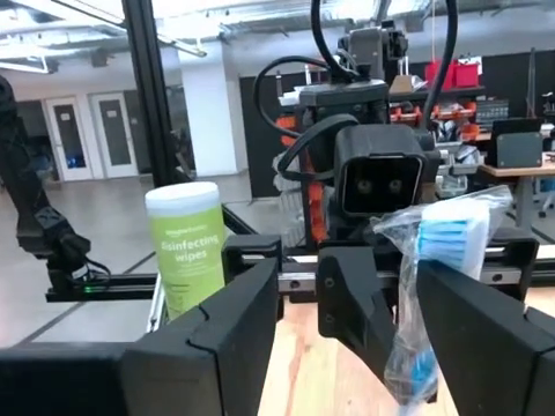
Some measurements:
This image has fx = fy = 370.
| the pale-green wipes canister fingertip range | 44.8 centimetres |
